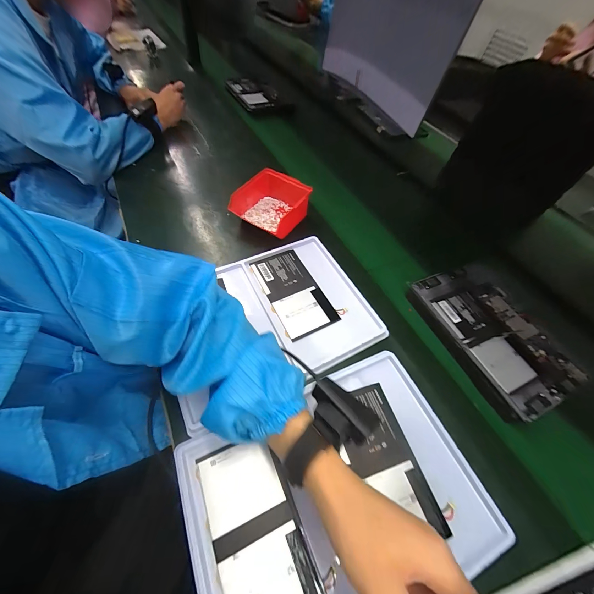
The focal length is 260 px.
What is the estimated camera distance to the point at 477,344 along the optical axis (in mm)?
419

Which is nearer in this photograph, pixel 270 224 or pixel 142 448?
pixel 142 448

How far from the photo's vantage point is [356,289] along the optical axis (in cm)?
45.8

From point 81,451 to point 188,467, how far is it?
0.115m

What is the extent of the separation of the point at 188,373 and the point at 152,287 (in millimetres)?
96

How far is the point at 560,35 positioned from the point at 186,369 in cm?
122.3

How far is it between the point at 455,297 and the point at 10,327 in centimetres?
56.0

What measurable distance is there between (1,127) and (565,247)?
139.9 centimetres

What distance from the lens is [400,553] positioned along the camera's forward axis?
17.8cm

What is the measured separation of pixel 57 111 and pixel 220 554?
795 millimetres

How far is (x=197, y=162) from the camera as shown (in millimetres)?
716

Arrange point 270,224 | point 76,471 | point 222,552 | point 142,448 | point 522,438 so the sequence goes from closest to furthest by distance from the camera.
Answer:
point 76,471 → point 222,552 → point 142,448 → point 522,438 → point 270,224

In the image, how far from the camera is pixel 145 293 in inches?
9.77

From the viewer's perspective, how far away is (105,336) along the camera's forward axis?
0.746ft

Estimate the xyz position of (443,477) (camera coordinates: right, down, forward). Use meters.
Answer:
(0.177, 0.219, 0.316)

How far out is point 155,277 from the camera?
0.851 feet

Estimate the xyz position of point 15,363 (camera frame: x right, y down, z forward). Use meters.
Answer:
(-0.191, 0.045, 0.177)

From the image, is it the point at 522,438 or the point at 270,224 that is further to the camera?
the point at 270,224

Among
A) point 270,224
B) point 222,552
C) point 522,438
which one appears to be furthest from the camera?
point 270,224

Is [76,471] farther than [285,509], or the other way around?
[285,509]

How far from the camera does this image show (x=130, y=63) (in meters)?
1.157

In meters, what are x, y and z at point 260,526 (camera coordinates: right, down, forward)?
(-0.039, 0.247, 0.281)

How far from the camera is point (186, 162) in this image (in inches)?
28.27
